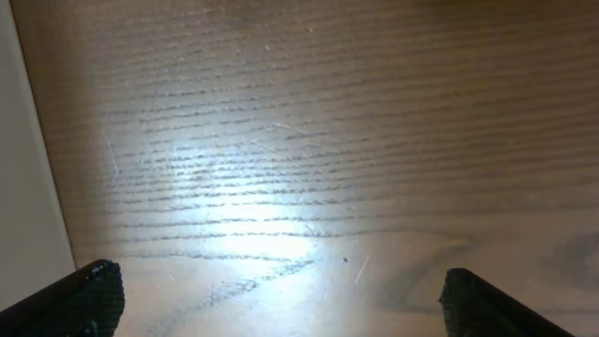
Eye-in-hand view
depth to the spot at pixel (130, 262): 21.4cm
nearer item, the spot at pixel (174, 253) vs the spot at pixel (97, 112): The spot at pixel (97, 112)
proximity winner the spot at pixel (447, 217) vs the spot at pixel (481, 85): The spot at pixel (481, 85)
shallower of the spot at pixel (345, 19) and the spot at pixel (428, 245): The spot at pixel (345, 19)
point-to-point distance the spot at pixel (481, 85)–the spot at pixel (428, 245): 8.7cm
the spot at pixel (174, 253) / the spot at pixel (345, 19) distance: 14.7cm
the spot at pixel (130, 262) / the spot at pixel (97, 112) distance: 8.5cm
